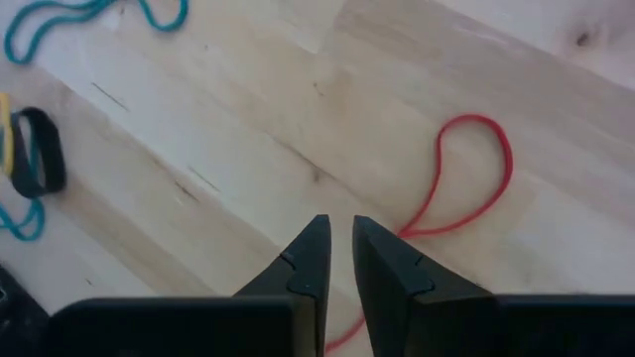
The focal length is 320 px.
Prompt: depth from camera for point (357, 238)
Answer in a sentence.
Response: In camera coordinates, point (357, 238) has a depth of 98 mm.

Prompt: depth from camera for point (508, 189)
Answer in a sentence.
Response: In camera coordinates, point (508, 189) has a depth of 132 mm.

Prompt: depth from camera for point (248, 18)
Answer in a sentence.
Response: In camera coordinates, point (248, 18) has a depth of 165 mm.

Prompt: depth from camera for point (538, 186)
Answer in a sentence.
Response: In camera coordinates, point (538, 186) has a depth of 128 mm.

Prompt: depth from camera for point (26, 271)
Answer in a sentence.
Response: In camera coordinates, point (26, 271) has a depth of 226 mm.

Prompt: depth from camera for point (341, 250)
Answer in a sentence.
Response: In camera coordinates, point (341, 250) has a depth of 155 mm.

